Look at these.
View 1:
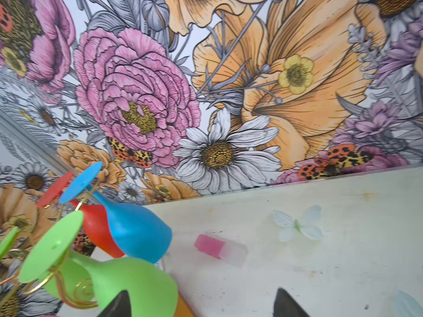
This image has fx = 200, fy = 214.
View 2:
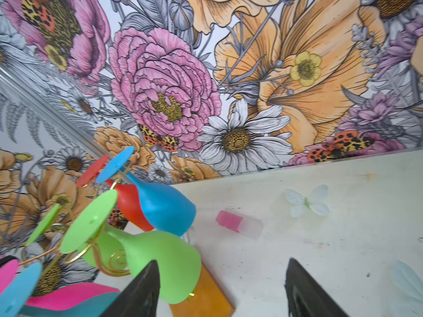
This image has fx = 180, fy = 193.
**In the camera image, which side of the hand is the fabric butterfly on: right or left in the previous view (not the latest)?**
Right

